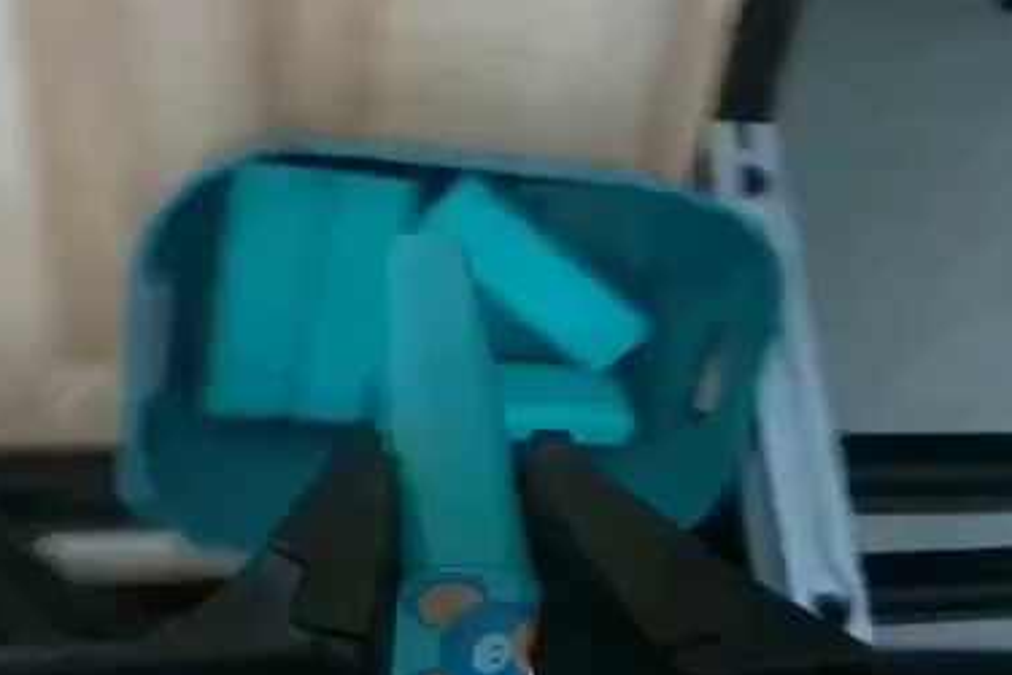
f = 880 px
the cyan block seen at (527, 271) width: 2.2 cm
